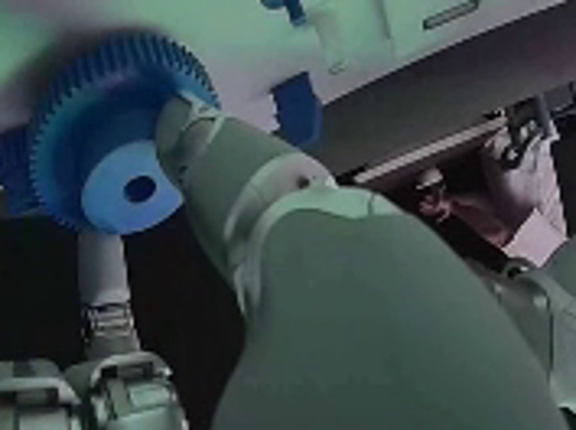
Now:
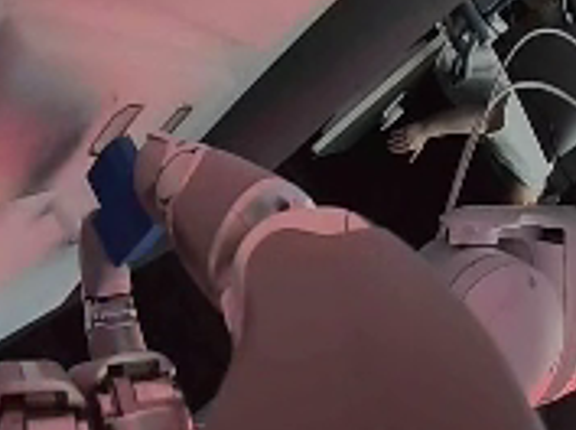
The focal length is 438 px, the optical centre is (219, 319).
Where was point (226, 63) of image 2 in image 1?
out of view
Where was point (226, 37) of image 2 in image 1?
out of view
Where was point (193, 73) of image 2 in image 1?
out of view
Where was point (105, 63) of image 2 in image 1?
out of view
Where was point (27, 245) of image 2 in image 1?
[255, 57]
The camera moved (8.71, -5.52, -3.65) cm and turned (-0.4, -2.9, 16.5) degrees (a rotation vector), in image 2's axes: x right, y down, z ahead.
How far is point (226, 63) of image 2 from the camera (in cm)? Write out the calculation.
Match in image 1: out of view, so can't triangulate
Estimated depth: about 16.4 cm
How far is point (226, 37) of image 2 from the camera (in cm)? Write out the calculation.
Match in image 1: out of view, so can't triangulate
Estimated depth: about 14.4 cm
